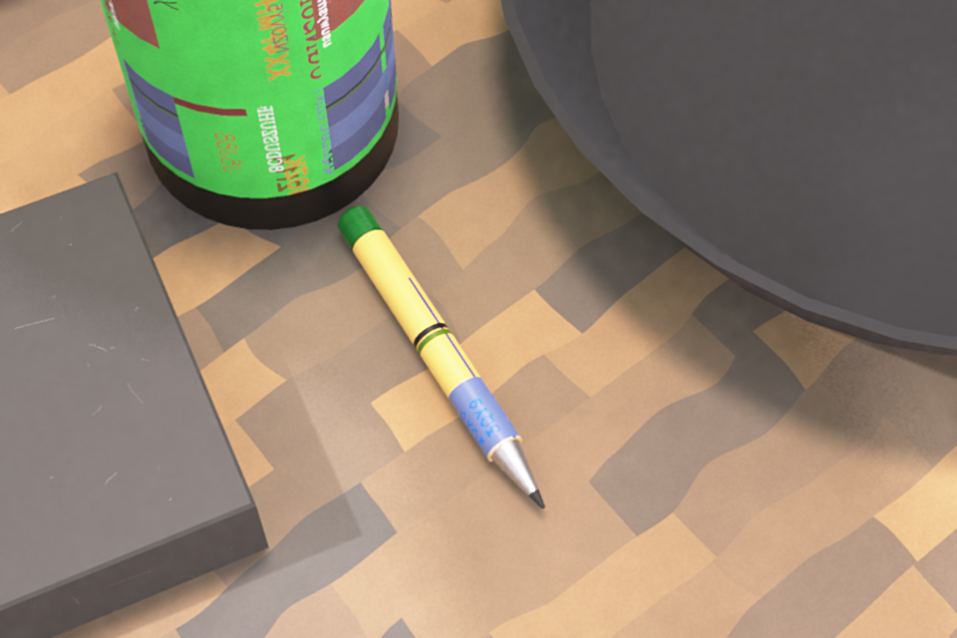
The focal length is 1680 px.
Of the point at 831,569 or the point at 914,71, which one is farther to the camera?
the point at 914,71

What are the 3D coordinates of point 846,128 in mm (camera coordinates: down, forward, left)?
(-49, 433, -95)

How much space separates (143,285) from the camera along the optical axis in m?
0.38

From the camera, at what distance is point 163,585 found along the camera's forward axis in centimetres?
37.3

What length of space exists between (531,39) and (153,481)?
0.449 feet

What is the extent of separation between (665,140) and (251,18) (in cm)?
12.6

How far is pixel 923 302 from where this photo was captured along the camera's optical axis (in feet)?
1.34

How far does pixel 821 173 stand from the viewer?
426 millimetres

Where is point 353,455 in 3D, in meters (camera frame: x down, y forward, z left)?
(0.032, 0.393, 0.029)

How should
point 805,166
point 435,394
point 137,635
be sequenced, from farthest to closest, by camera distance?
point 805,166, point 435,394, point 137,635

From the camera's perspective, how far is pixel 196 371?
37.4 centimetres

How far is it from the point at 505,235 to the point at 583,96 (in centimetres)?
4.0

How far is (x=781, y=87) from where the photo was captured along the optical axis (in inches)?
17.28

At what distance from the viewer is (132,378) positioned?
373 millimetres

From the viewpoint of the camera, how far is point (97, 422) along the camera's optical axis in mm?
368

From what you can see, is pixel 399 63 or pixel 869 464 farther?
pixel 399 63

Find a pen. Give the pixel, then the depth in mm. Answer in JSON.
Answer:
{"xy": [438, 347], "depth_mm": 396}

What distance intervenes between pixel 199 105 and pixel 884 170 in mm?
173
